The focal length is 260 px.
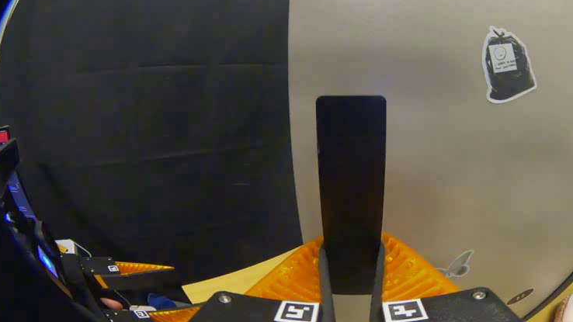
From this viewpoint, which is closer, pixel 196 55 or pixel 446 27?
pixel 446 27

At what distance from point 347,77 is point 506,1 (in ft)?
0.43

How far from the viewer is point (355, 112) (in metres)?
0.10

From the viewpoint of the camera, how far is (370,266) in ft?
0.40

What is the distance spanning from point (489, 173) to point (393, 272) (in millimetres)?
94

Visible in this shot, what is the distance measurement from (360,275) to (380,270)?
0.104 ft

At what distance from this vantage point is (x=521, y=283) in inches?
4.32

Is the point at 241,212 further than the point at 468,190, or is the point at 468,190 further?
the point at 241,212

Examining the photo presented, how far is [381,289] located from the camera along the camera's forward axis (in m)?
0.08

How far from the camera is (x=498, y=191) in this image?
0.12 metres

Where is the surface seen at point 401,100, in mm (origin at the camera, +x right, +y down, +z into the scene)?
(70, -42, 137)

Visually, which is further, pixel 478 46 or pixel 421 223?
pixel 421 223

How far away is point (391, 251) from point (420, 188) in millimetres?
55

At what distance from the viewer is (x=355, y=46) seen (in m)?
0.14

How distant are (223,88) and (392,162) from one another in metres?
0.48

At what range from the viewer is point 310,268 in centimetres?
11.0

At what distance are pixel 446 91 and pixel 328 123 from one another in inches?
3.24

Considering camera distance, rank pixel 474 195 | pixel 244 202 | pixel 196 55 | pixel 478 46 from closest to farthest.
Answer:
pixel 478 46
pixel 474 195
pixel 196 55
pixel 244 202

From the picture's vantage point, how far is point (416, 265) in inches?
3.75

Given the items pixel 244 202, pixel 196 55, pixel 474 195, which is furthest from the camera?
pixel 244 202

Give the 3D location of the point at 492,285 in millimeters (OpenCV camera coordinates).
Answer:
(150, 128, 126)

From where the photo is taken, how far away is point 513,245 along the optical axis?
11.2 cm

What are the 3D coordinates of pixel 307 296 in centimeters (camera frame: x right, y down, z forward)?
(0.4, 6.1, 8.5)
